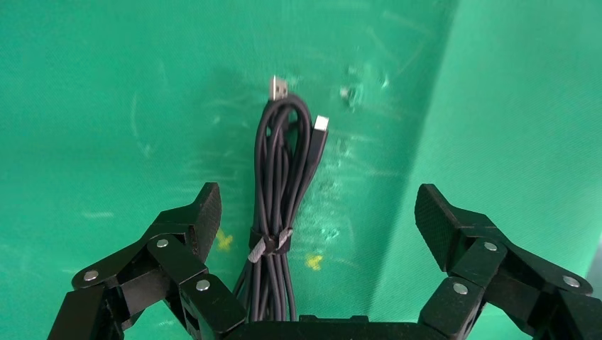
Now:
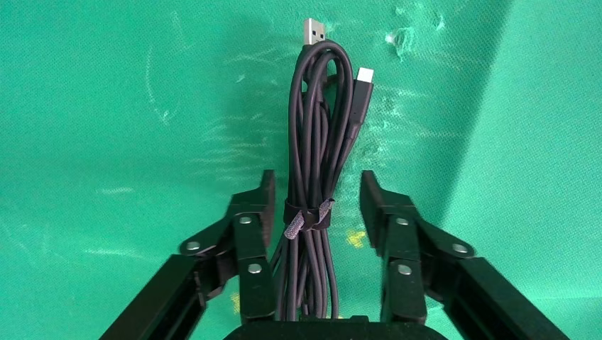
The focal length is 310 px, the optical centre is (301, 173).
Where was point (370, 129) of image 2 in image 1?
[327, 167]
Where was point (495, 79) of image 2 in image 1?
[430, 129]
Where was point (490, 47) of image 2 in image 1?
[425, 103]
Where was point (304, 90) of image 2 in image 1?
[268, 134]
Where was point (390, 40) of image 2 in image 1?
[344, 93]
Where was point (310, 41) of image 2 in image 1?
[274, 96]
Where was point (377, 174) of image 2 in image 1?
[332, 206]
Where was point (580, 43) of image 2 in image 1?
[494, 104]
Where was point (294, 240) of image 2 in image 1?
[257, 263]
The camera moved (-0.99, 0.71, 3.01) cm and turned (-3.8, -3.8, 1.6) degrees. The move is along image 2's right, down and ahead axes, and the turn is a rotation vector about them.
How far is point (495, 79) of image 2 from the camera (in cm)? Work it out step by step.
In image 1: (430, 129)
Lens distortion: small
Corrected for the turn = (430, 129) rotated by (3.8, 3.8, -1.6) degrees = (455, 102)
Disparity in x = 455 - 495 = -40 px
Pixels from centre = 455 - 301 = 154 px
Depth = (focal length * move right - pixels from centre * move ahead) / disparity = (310 * (-0.99) - 154 * 3.01) / (-40) = (-306.9 - 463.54) / (-40) = -770.44 / (-40) = 19.3 cm
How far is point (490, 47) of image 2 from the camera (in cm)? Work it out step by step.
In image 1: (425, 103)
Lens distortion: small
Corrected for the turn = (425, 103) rotated by (3.8, 3.8, -1.6) degrees = (450, 75)
Disparity in x = 450 - 490 = -40 px
Pixels from centre = 450 - 301 = 149 px
Depth = (focal length * move right - pixels from centre * move ahead) / disparity = (310 * (-0.99) - 149 * 3.01) / (-40) = (-306.9 - 448.49) / (-40) = -755.39 / (-40) = 18.9 cm
